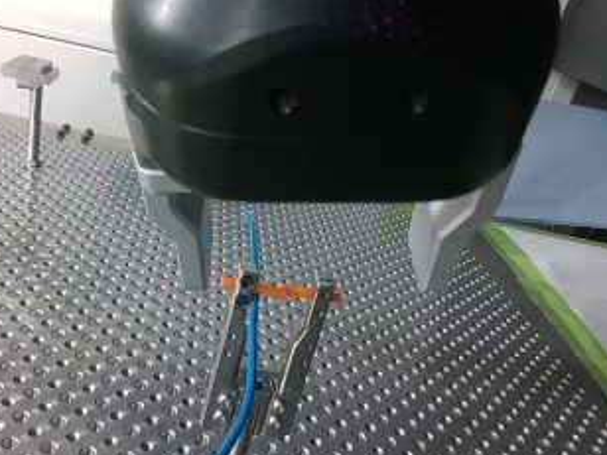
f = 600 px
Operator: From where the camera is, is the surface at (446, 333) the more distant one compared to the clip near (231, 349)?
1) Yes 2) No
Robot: 1
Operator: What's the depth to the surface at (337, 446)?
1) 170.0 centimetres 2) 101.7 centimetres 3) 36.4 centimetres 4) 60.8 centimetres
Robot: 3
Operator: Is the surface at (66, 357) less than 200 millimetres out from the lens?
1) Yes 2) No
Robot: 2
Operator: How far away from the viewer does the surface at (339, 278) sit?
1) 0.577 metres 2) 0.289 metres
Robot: 1
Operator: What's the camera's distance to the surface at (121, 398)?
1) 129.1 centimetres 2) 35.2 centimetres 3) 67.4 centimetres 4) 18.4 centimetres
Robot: 2
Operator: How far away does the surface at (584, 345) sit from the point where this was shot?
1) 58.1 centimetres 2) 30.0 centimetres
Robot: 1
